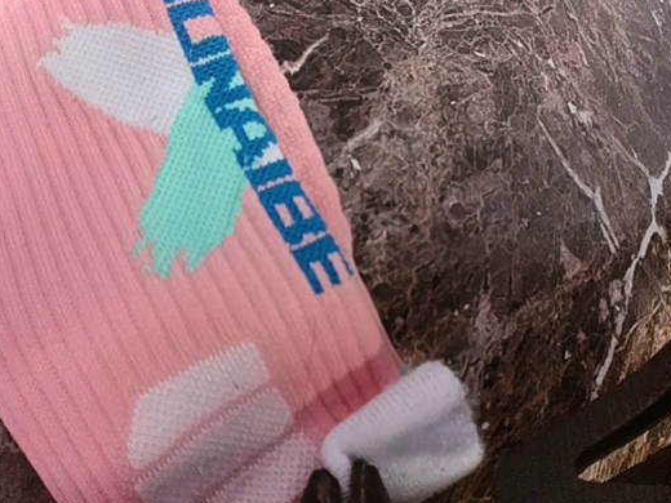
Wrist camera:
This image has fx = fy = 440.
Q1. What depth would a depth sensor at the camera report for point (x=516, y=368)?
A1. About 14 cm.

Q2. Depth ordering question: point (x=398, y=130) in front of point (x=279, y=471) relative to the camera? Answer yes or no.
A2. No.

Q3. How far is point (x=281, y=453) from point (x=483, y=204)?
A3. About 10 cm.

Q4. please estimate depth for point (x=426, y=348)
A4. About 13 cm.

